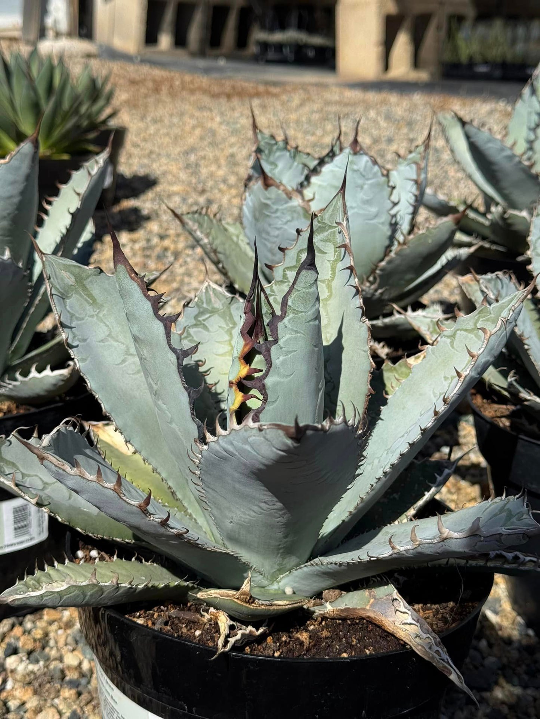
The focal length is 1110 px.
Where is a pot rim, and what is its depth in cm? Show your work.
Location: (303, 660)
Edge pixels: (81, 608), (479, 611)
Apparent span = √((479 - 81)² + (611 - 608)²) = 398 px
Physical span ≈ 28.2 cm
Distance from the camera = focal length · physical span / apparent span = 1110 · 28.2 / 398 = 78.6 cm
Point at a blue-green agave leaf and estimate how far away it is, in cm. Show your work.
Location: (112, 364)
Edge pixels: (49, 255), (201, 520)
Apparent span = √((201 - 49)² + (520 - 255)²) = 305 px
Physical span ≈ 23.1 cm
Distance from the camera = focal length · physical span / apparent span = 1110 · 23.1 / 305 = 84.1 cm
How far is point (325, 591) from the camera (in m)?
0.827
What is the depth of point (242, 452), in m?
0.705
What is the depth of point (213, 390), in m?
0.880
